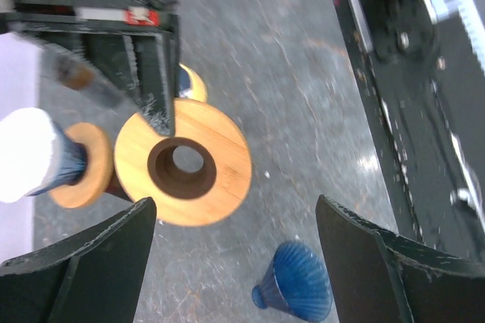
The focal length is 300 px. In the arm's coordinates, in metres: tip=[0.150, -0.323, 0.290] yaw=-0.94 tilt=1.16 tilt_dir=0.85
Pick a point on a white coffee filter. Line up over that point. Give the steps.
White coffee filter: pixel (17, 153)
Where the gripper would land: (332, 221)
Gap right in the picture ≈ -0.305 m
Gap up in the picture ≈ 0.077 m
Picture right, in the arm's axes = (cos(yaw), sin(yaw)) = (cos(-0.94), sin(-0.94)) = (0.590, -0.808)
Picture up, in the arm's axes = (-sin(yaw), cos(yaw)) = (0.808, 0.590)
Move = gap right · picture right + gap up · picture up = -0.305 · (0.590, -0.808) + 0.077 · (0.808, 0.590) = (-0.118, 0.292) m
Goal = tip + move = (0.150, -0.323) + (-0.118, 0.292) = (0.032, -0.031) m
Length of the move = √((-0.118)² + 0.292²) = 0.315 m
Lined up to begin with (within 0.02 m)? 0.315 ≥ 0.02, so no
